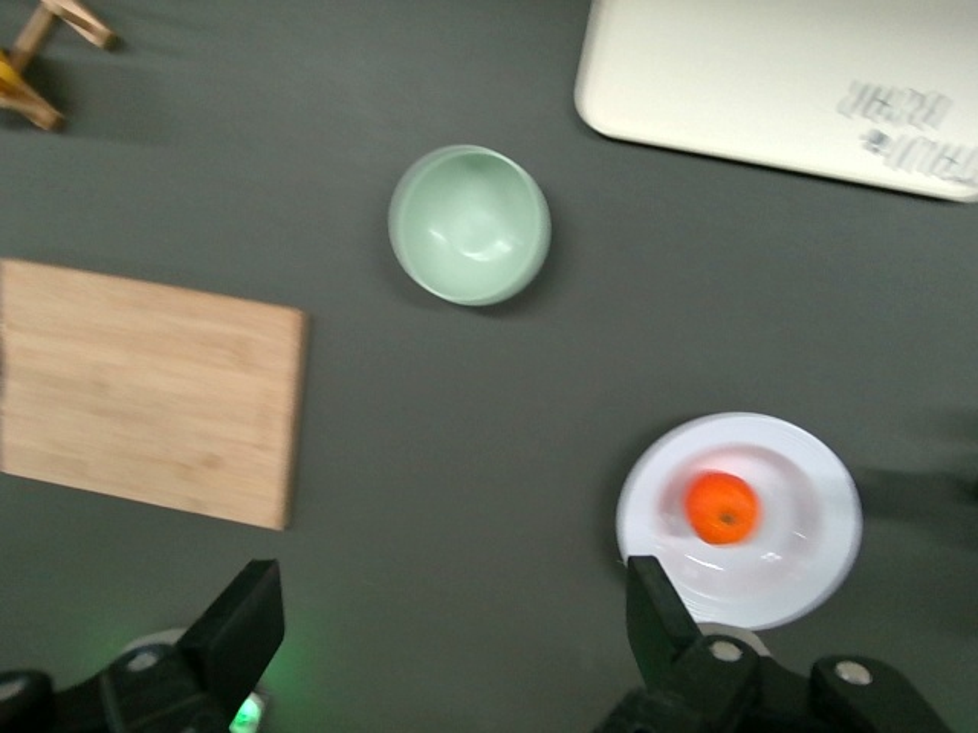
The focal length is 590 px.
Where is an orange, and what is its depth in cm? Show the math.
Position in the image: (722, 503)
Edges: (685, 508), (760, 508)
Size in pixels = 760 - 685 = 75 px
True size: about 6.7 cm
Depth = focal length * true size / size in pixels = 590 * 6.7 / 75 = 52.7 cm
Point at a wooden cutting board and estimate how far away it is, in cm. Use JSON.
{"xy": [150, 393], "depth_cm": 62.6}
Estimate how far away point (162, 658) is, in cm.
10.6
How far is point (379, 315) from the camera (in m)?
0.60
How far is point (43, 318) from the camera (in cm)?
62.5
